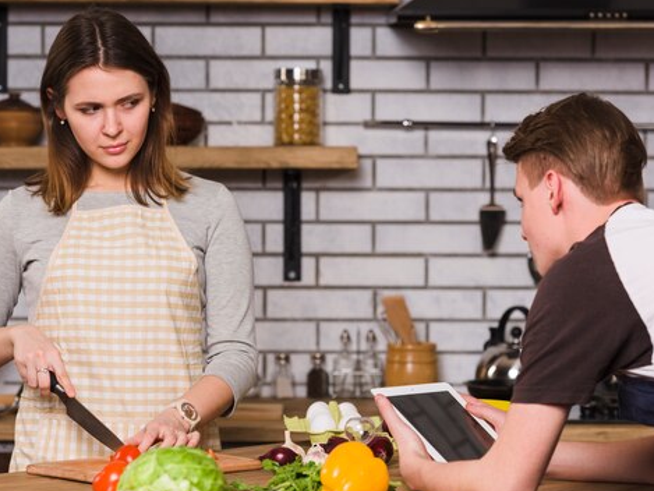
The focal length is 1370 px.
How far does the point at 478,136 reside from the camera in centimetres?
442

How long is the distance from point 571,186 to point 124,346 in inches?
39.3

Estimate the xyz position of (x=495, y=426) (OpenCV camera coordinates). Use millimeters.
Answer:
(296, 317, 2399)

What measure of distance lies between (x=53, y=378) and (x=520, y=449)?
93cm

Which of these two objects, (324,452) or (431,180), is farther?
(431,180)

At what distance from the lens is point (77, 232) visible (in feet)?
8.98

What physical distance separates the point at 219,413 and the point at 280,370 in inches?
67.6

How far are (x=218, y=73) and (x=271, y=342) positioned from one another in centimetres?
88

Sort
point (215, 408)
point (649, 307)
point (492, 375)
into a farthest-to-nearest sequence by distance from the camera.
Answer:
point (492, 375) → point (215, 408) → point (649, 307)

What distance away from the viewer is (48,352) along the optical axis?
2.46 meters

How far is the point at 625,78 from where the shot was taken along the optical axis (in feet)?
14.6

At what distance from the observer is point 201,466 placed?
1.80m

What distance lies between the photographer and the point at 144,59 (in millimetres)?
2696

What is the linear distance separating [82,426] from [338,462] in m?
0.74

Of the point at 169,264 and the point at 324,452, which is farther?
the point at 169,264

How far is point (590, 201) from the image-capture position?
215 centimetres

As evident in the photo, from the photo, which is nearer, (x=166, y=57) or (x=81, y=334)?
(x=81, y=334)

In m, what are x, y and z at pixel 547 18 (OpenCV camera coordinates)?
(0.65, -0.67, 4.05)

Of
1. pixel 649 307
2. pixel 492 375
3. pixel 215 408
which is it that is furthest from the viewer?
pixel 492 375

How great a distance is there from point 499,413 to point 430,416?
0.14 m

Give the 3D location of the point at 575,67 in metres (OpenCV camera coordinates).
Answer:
(0.81, -0.58, 4.44)

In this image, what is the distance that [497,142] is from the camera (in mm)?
4379

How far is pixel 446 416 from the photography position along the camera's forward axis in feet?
7.83
